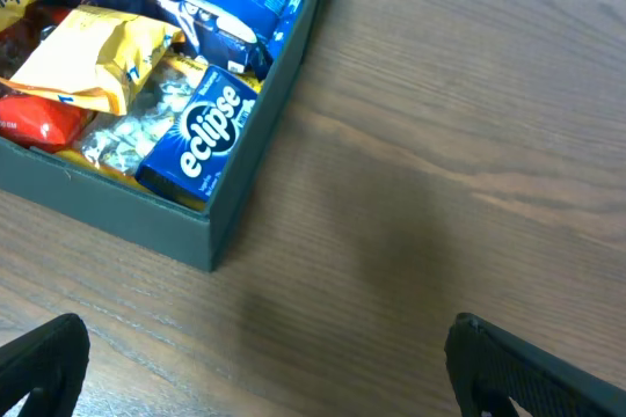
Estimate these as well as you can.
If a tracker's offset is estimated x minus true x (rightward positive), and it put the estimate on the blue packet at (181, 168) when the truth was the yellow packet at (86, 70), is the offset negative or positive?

positive

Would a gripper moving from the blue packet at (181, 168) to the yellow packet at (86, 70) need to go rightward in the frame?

no

